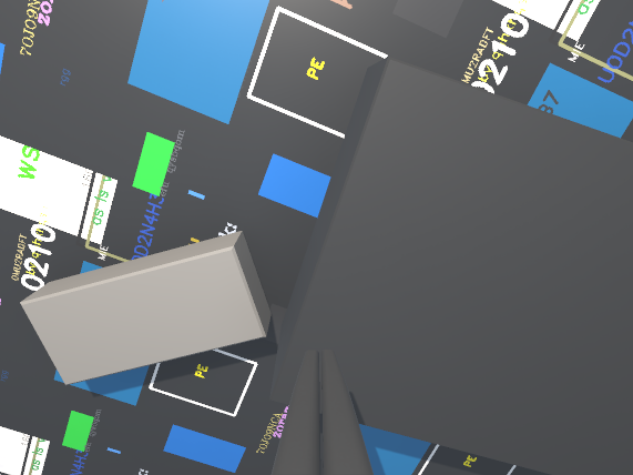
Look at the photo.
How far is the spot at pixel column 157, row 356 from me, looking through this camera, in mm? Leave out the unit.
214
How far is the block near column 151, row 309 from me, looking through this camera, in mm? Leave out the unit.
205
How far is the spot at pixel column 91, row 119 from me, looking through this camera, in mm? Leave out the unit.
202
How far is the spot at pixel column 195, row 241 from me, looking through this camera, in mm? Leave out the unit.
221
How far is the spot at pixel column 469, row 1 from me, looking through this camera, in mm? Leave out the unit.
185
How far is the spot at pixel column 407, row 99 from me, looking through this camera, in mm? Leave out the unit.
139
